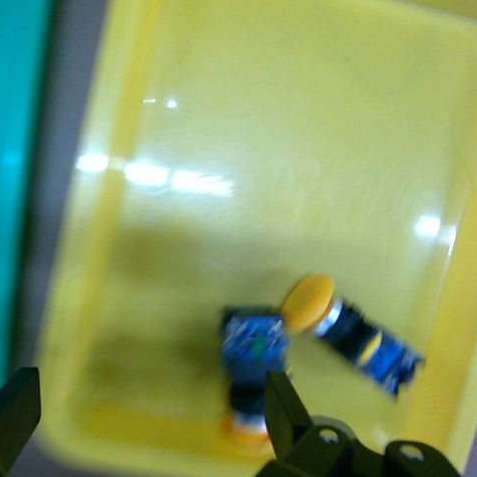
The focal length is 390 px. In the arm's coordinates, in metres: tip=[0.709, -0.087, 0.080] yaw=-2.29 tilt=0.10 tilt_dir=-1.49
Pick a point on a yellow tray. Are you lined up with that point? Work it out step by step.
Yellow tray: at (258, 130)
Where the gripper would land: (154, 328)
Offset right in the image ≈ 0.066 m
Offset up in the image ≈ 0.123 m
Image right, in the arm's axes = (cos(yaw), sin(yaw)) = (cos(-2.29), sin(-2.29)) = (-0.659, -0.752)
Image up, in the arm's axes = (-sin(yaw), cos(yaw)) = (0.752, -0.659)
Move = offset right × image right + offset up × image up = 0.066 × (-0.659, -0.752) + 0.123 × (0.752, -0.659) = (0.049, -0.131) m
Target = tip + move = (0.709, -0.087) + (0.049, -0.131) = (0.758, -0.218) m
Distance to move = √(0.049² + (-0.131)²) = 0.140 m
Lined up (within 0.02 m)? 0.140 ≥ 0.02, so no
